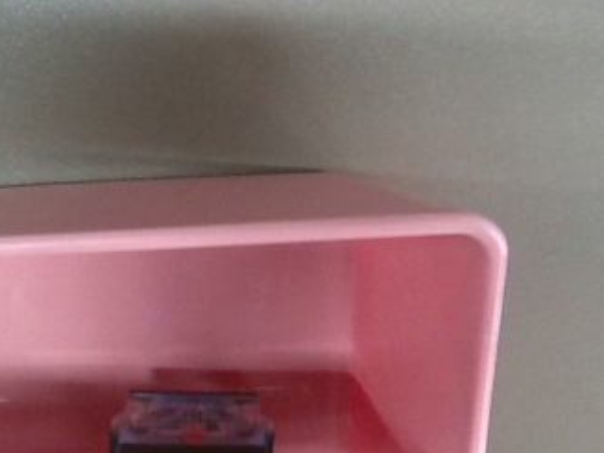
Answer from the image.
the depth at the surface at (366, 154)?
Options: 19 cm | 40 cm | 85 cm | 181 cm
19 cm
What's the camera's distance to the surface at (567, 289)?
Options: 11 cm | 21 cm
21 cm
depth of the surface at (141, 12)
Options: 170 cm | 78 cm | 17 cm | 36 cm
17 cm
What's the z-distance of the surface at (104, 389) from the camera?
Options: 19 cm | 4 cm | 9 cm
19 cm
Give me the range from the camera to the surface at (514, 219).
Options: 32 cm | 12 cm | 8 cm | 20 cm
20 cm
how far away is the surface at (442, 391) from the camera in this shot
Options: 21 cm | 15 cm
15 cm
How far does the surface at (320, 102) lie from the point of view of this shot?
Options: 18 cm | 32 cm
18 cm
